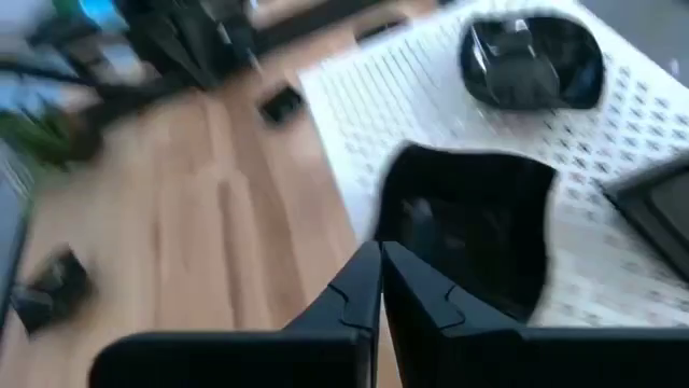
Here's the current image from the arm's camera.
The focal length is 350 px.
Which way should you move, and how far in each direction, so you point directly at the rounded plate at pixel [530, 61]? Right: 11.0 centimeters / up: 5.7 centimeters
Robot, how far forward along the approach axis is the wavy plate at pixel [467, 233] from your fingertips? 8.2 centimeters
How far should the hand move laterally to line up with the wavy plate at pixel [467, 233]? Right: 5.5 centimeters
If the gripper moves 10 centimeters in the direction it points, is it still short of the rounded plate at pixel [530, 61], or not? Yes
